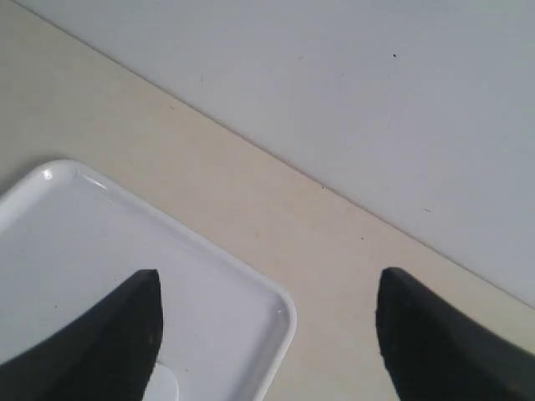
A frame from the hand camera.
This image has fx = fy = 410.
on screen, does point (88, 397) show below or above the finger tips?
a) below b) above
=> a
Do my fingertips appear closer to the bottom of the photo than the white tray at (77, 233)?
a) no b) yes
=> b
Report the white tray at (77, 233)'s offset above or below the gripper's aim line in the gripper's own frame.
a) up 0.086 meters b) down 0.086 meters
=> b
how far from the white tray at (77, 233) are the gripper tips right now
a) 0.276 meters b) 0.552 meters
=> a
